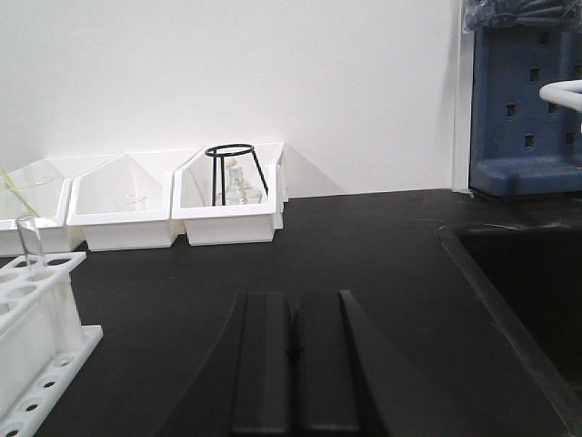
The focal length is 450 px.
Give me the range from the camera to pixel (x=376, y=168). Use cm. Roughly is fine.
86 cm

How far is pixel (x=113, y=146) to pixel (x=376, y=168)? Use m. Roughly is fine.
0.51 m

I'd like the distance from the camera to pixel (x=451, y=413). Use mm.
67 mm

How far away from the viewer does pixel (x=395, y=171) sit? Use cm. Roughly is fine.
86 cm

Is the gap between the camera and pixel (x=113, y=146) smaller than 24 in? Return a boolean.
false

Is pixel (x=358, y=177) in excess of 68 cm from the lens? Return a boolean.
true

